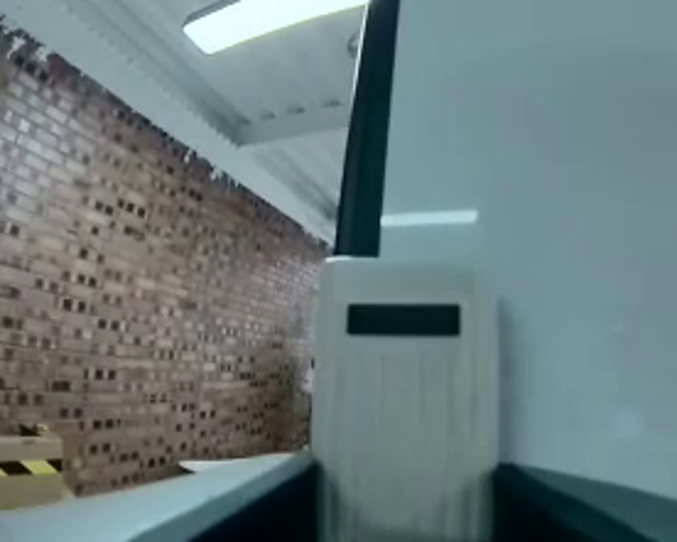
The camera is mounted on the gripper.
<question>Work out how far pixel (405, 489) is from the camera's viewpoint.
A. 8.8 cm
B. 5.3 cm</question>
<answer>A</answer>
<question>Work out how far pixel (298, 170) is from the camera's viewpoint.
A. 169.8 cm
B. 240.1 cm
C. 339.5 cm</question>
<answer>C</answer>
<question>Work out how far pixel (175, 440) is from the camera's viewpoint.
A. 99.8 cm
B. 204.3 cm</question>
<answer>B</answer>
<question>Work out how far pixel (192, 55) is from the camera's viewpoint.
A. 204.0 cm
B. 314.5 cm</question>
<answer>A</answer>
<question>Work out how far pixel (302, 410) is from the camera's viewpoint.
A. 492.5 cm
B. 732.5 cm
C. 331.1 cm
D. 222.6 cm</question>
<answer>C</answer>
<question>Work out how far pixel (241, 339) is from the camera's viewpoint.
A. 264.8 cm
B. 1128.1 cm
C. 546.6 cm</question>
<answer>A</answer>
